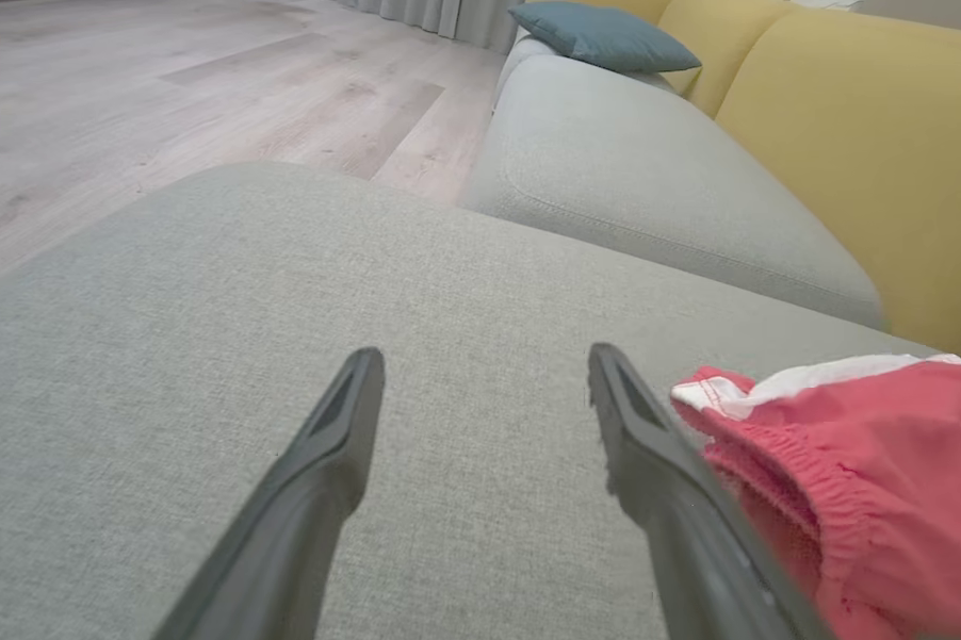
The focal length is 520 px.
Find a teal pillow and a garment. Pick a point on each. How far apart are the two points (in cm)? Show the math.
Teal pillow: at (603, 36), depth ≈ 155.4 cm
Garment: at (906, 535), depth ≈ 17.5 cm
Gap across the image ≈ 94.5 cm
Depth gap = 155.4 - 17.5 = 137.9 cm
Distance = sqrt(gap across the image^2 + depth gap^2) = sqrt(94.5^2 + 137.9^2) = 167.2 cm
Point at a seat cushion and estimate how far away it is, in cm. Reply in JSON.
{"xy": [613, 169], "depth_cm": 68.9}
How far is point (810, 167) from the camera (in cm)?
99.0
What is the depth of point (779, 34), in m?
1.30
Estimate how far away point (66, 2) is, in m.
1.90
